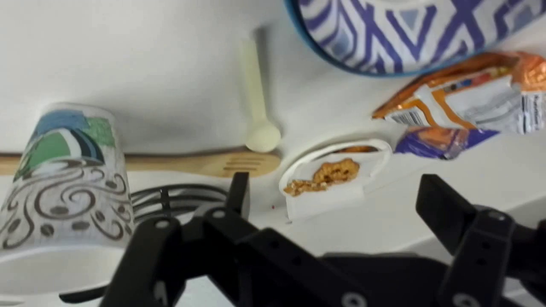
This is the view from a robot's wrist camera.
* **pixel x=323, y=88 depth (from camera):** 275 mm
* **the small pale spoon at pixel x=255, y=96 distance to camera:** 262 mm
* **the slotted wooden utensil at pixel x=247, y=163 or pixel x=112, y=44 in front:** pixel x=112, y=44
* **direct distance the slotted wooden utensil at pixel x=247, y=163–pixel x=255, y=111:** 80 mm
